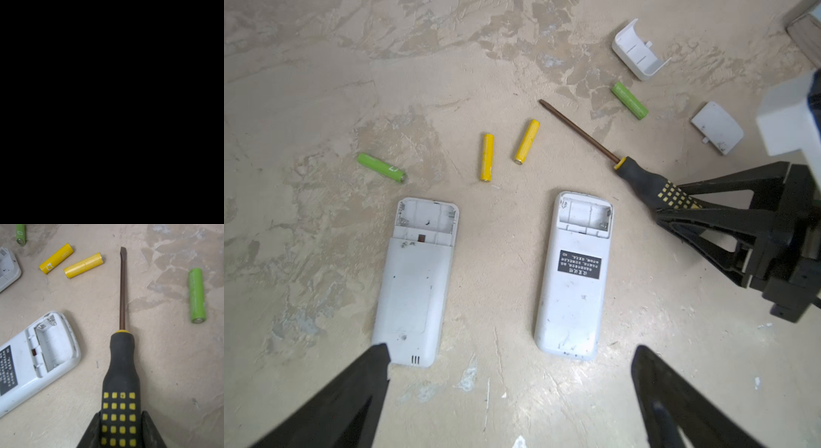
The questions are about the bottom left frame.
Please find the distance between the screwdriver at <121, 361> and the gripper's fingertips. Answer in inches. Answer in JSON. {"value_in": 1.5}
